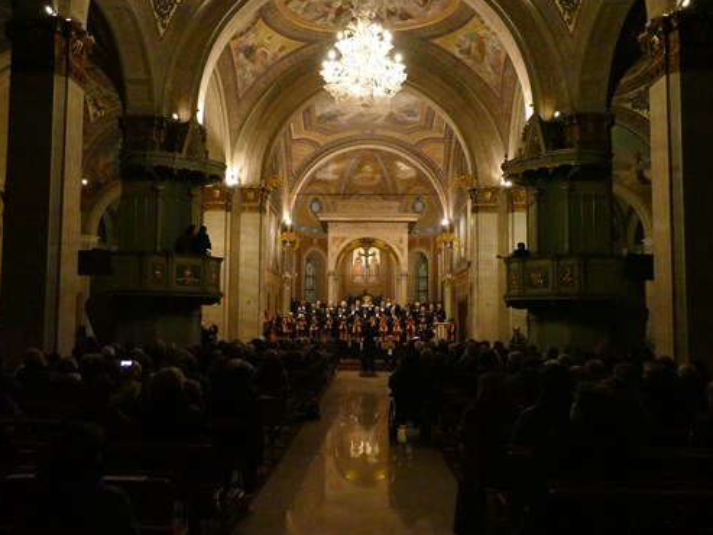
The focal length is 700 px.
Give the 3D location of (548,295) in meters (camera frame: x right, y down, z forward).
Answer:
(3.48, 0.51, 12.80)

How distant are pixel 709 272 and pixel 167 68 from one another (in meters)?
10.6

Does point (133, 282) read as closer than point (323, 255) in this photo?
Yes

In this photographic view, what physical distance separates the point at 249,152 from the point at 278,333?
634 centimetres

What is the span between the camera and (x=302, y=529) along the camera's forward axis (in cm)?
505

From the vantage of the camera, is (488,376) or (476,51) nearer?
(488,376)

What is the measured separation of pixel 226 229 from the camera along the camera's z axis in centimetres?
2025

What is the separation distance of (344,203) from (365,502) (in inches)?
1248

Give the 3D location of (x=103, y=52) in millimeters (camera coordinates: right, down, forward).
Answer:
(-5329, -4521, 14676)

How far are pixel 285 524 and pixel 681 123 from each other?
697cm

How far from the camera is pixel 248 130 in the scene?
20.7m

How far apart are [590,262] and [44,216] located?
354 inches

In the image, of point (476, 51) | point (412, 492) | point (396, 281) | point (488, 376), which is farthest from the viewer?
point (396, 281)

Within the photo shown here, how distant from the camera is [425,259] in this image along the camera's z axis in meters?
38.1

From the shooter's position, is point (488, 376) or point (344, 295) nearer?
point (488, 376)

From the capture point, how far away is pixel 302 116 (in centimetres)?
2843

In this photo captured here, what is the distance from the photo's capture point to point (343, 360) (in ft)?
82.4

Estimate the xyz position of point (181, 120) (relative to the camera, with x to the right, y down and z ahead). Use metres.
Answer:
(-3.61, -3.02, 14.39)

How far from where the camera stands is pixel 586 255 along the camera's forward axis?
1258 centimetres

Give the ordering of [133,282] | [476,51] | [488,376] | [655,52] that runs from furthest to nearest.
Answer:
[476,51]
[133,282]
[655,52]
[488,376]

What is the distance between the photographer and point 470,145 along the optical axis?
21111mm

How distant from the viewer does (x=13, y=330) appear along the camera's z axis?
347 inches

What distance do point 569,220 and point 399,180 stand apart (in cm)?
2347
